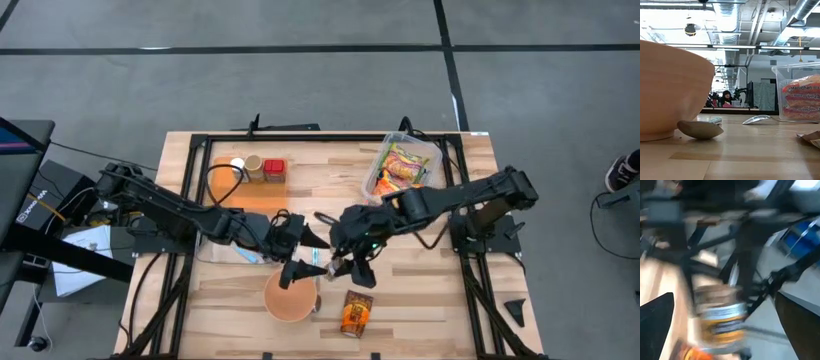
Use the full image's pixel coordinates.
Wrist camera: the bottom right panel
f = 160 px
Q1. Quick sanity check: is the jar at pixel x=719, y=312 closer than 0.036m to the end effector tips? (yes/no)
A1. Yes.

